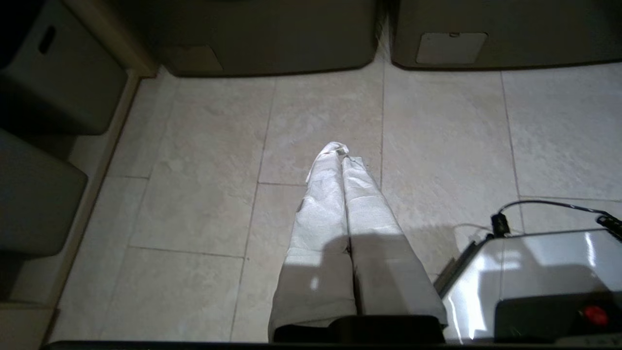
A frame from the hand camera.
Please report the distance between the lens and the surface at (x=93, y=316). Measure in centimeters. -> ~82.7 centimeters
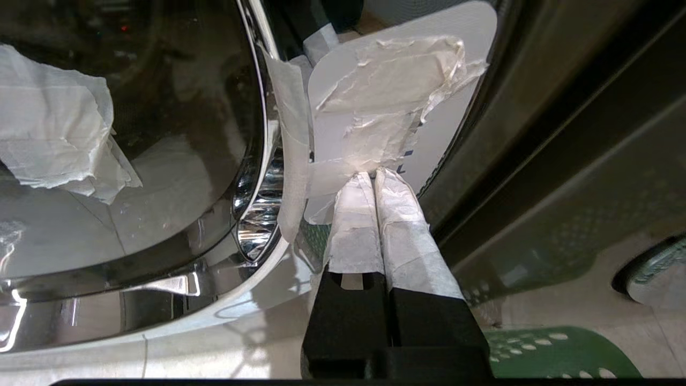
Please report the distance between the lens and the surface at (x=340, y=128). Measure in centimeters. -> ~13.1 centimeters
